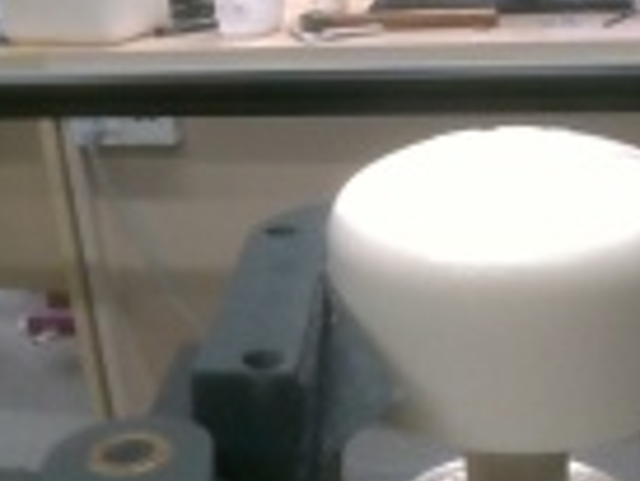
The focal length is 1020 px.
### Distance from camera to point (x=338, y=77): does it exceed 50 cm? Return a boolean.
True

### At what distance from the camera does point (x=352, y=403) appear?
8.4 cm

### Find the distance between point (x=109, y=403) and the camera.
184.9 cm

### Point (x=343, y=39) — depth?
148.9 cm

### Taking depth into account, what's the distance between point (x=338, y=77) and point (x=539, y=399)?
95.2 cm

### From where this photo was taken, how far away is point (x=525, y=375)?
7.9 cm

